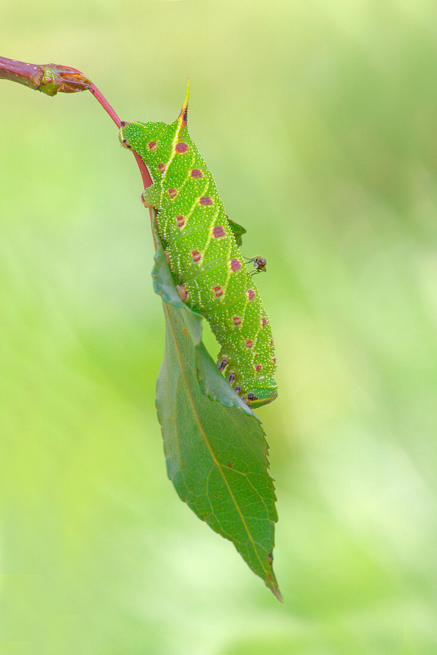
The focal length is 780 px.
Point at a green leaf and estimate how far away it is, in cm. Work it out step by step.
Position in the image: (213, 437)
Opposite edges: (157, 249), (278, 597)
Size in the image = √((278 - 157)² + (597 - 249)²) = 368 px
True size ≈ 7.1 cm
Distance = focal length · true size / size in the image = 780 · 7.1 / 368 = 15.0 cm
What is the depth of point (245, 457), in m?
0.15
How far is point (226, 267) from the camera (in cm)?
17.5
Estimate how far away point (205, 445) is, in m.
0.15
